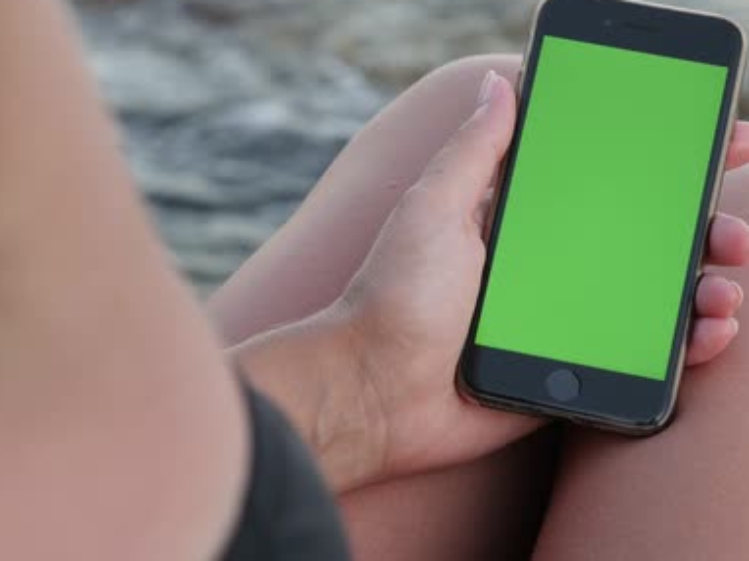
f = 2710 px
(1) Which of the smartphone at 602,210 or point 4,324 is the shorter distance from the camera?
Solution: In this photo, of the smartphone at 602,210 and point 4,324, the one closer to the camera is point 4,324.
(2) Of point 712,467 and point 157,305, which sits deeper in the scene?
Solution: Between point 712,467 and point 157,305, the greater distance from the camera belongs to point 712,467.
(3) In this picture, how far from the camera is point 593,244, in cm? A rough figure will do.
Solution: Seen from the camera, point 593,244 lies at a depth of 86 cm.
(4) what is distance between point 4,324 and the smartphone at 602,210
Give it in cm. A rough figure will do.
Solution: From point 4,324 to the smartphone at 602,210 it is 34 cm.
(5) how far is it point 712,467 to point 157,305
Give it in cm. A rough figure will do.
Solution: The direct distance between point 712,467 and point 157,305 works out to 26 cm.
